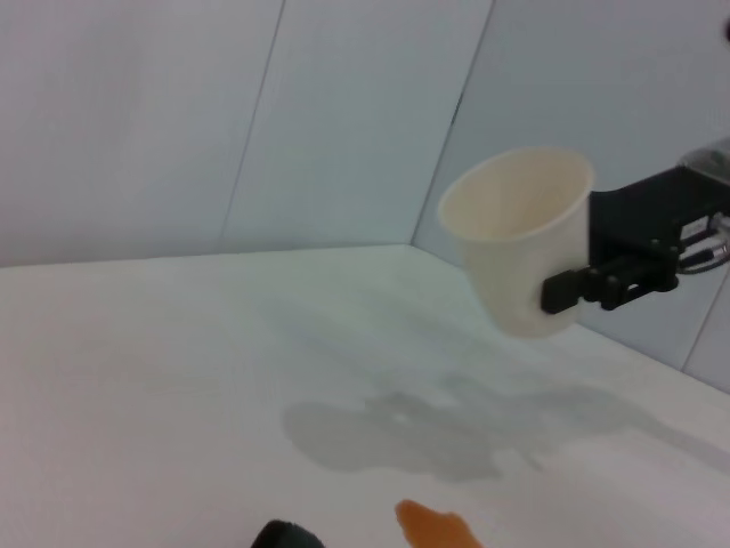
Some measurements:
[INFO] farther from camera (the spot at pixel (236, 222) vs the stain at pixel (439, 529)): spot at pixel (236, 222)
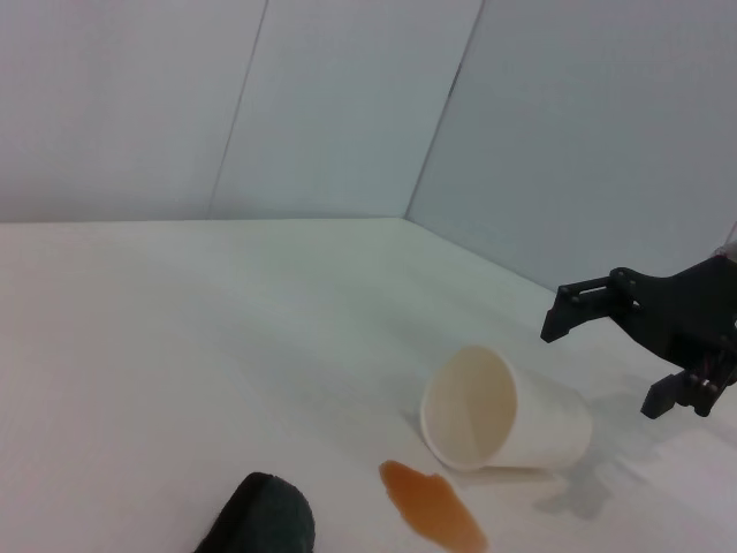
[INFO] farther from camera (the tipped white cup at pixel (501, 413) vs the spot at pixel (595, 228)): spot at pixel (595, 228)
